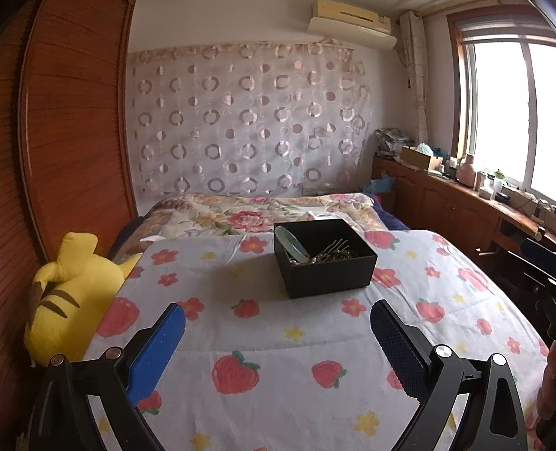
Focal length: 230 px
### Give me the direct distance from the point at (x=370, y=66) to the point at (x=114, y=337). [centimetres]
264

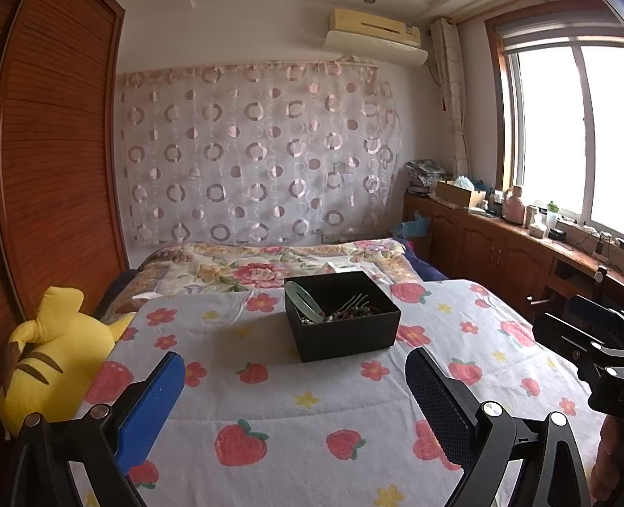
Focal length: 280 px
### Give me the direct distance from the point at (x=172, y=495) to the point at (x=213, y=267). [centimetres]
114

